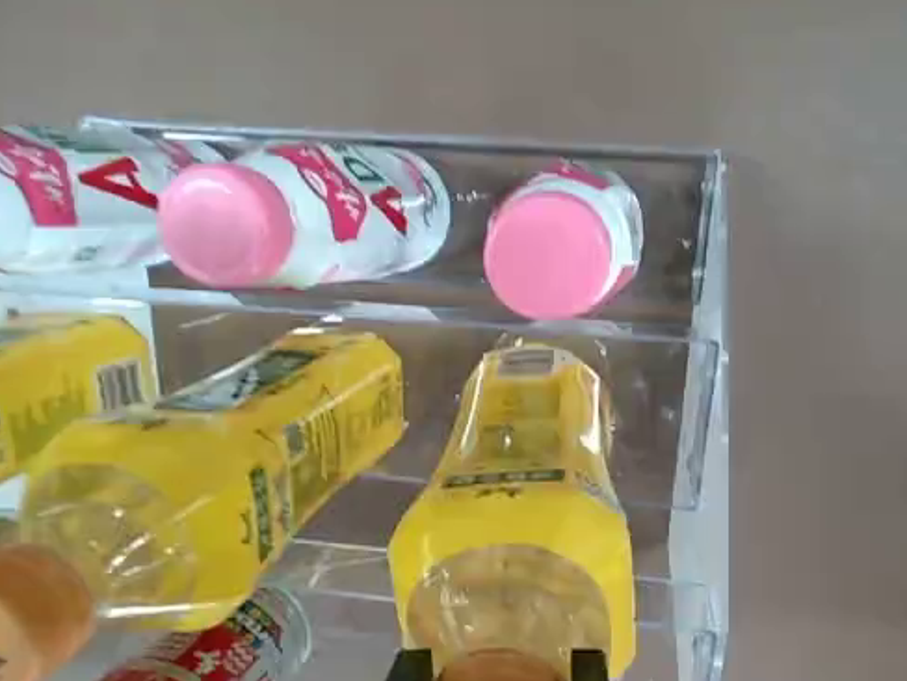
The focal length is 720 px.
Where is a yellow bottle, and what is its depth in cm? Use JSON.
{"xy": [157, 512], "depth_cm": 18.5}
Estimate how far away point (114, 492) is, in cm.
18.3
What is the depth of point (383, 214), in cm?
30.5
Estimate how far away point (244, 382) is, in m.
0.261
